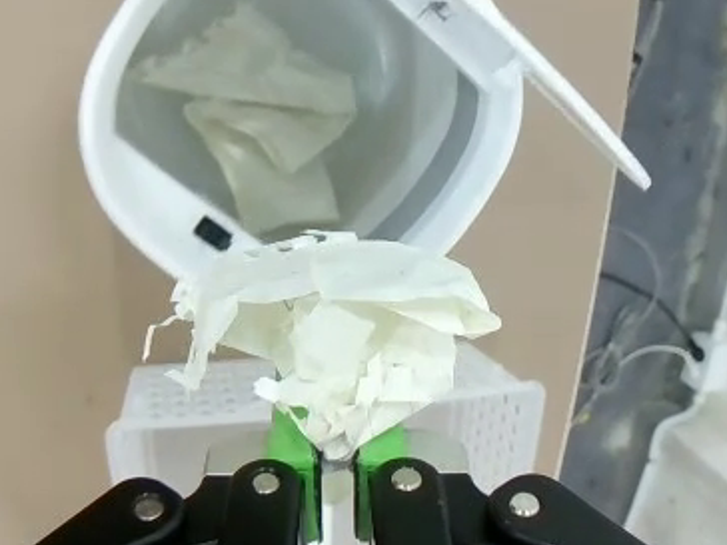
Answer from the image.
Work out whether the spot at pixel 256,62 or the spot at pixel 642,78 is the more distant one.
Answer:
the spot at pixel 642,78
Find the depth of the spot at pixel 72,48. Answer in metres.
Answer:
0.311 m
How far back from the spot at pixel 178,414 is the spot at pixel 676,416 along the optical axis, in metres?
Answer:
1.385 m
